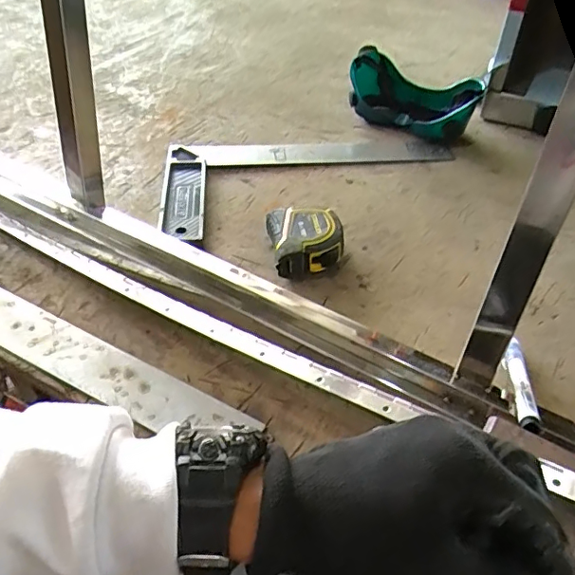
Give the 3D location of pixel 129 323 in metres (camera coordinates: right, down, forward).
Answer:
(-0.138, 0.031, 0.464)

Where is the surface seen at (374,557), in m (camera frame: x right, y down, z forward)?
(0.037, 0.115, 0.227)

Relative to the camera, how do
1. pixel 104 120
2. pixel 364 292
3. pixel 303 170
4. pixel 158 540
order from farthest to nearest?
pixel 104 120 → pixel 303 170 → pixel 364 292 → pixel 158 540

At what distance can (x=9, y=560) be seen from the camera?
0.203 metres

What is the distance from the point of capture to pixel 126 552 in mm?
217

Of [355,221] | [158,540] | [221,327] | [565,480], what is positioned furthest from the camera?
[355,221]

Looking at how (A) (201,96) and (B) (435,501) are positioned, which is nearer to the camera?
(B) (435,501)

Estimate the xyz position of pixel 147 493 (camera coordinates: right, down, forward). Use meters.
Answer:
(-0.057, 0.084, 0.216)

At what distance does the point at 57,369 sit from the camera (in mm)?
432

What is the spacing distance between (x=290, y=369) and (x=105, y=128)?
1.670 feet

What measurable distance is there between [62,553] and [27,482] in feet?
0.099

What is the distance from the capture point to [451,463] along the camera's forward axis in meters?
0.226

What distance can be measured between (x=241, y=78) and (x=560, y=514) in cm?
77.7

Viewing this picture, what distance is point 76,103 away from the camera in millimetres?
566

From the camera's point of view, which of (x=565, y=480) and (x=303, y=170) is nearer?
(x=565, y=480)

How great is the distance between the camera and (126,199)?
1.982 feet

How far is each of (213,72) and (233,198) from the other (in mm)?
382

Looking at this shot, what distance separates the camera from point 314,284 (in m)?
0.507

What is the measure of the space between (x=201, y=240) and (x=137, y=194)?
122mm

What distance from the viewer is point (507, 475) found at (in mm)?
231

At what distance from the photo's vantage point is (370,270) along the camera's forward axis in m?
0.519

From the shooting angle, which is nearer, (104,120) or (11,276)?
(11,276)

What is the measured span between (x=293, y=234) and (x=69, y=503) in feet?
1.100
